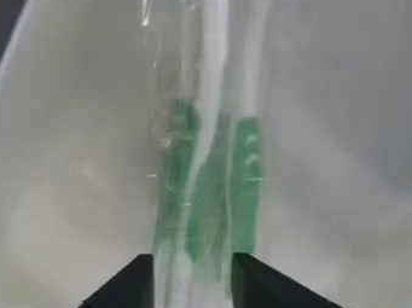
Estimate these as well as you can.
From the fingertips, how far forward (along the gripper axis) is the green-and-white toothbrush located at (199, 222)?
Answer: 38 mm.
